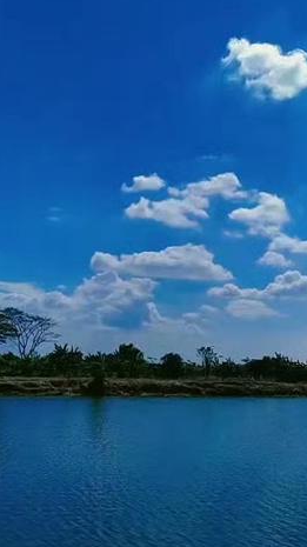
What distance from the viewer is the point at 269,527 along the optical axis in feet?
46.9

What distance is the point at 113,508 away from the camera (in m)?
16.0

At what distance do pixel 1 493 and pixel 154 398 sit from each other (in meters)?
49.0

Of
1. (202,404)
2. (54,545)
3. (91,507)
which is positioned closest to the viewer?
(54,545)

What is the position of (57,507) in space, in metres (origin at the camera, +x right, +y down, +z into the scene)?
(-2.42, 5.91, 16.25)

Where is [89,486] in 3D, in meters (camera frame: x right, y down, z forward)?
(-1.86, 6.28, 18.96)

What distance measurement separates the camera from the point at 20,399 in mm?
59798

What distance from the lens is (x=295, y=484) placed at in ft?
64.7

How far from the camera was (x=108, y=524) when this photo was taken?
14.5 m

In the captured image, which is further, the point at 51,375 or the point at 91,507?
the point at 51,375

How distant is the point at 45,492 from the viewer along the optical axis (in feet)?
59.9

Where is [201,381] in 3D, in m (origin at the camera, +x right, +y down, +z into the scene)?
(5.56, 12.57, 74.29)

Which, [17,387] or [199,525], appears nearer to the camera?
[199,525]

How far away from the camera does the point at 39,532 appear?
1394cm

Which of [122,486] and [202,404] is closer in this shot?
[122,486]

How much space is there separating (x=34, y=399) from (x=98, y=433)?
2822cm

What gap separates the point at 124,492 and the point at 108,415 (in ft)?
87.5

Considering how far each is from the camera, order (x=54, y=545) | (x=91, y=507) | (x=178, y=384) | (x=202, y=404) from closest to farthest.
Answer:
1. (x=54, y=545)
2. (x=91, y=507)
3. (x=202, y=404)
4. (x=178, y=384)

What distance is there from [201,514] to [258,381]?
64.5m

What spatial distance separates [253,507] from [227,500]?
92cm

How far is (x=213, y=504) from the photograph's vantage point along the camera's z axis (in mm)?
16452

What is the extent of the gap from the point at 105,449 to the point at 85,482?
7.64m

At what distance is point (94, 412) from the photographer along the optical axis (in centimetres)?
4709
